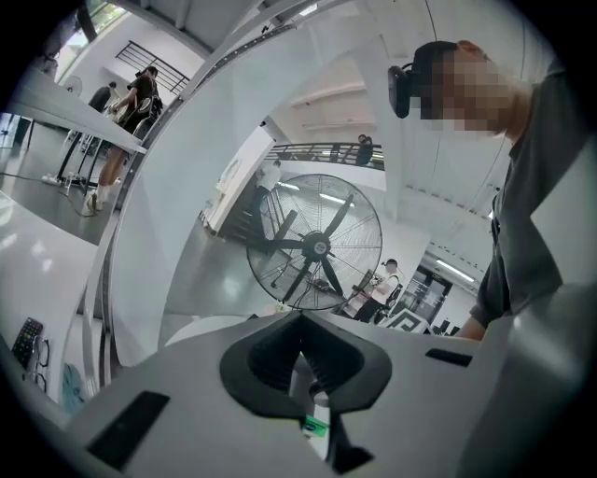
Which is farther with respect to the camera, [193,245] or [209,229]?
[209,229]

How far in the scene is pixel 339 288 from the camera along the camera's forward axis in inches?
31.75

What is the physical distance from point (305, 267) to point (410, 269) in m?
2.876

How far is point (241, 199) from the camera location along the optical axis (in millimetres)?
2571

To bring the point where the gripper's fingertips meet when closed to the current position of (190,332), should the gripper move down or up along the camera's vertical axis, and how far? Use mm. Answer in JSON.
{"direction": "down", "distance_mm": 200}

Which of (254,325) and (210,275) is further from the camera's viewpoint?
(210,275)

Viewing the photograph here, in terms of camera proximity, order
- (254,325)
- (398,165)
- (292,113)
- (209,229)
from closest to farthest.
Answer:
(254,325), (398,165), (209,229), (292,113)

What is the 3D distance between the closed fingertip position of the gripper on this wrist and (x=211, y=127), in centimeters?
49.2

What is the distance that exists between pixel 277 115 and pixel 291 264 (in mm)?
5776

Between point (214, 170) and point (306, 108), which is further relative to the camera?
point (306, 108)

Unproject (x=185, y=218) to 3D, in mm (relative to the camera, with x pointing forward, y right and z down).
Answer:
(372, -355, -61)

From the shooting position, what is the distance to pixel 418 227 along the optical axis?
2.607 m

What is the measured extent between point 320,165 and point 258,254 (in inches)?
124.00

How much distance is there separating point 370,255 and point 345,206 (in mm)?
318

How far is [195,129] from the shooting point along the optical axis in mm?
276

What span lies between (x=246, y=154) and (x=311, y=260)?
2717 mm

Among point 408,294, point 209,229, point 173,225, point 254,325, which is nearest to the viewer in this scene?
point 254,325

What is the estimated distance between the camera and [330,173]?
2.969m

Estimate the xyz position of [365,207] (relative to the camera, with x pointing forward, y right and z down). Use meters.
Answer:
(0.733, 0.375, -0.171)

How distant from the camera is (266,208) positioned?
0.715 metres

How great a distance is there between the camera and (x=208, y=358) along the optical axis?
0.145 ft

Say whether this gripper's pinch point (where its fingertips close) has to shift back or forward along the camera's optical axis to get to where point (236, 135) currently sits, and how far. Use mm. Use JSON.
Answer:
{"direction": "forward", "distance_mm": 259}

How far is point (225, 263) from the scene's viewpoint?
86.33 inches

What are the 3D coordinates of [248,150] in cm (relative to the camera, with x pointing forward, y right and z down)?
(250.9, -100.5, -178.2)

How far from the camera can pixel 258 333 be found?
7.0 cm

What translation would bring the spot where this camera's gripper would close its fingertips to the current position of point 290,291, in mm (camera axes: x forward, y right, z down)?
(742, -55, 284)

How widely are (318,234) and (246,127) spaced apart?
0.576 m
